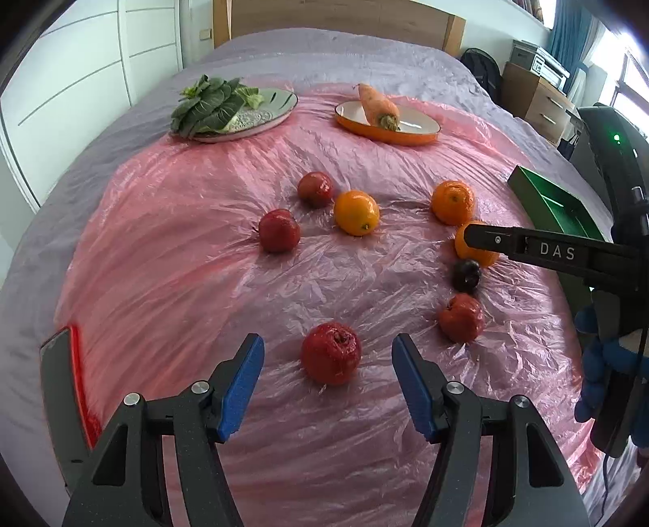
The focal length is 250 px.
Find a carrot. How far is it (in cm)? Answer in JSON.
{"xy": [381, 112], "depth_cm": 28.8}
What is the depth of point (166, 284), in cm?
15.1
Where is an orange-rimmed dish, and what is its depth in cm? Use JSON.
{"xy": [350, 118], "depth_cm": 33.2}
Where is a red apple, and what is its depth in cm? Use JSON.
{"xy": [329, 357], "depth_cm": 12.2}
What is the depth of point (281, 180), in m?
0.225
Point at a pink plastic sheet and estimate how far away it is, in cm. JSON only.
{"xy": [170, 280], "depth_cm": 15.2}
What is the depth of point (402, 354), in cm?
9.9
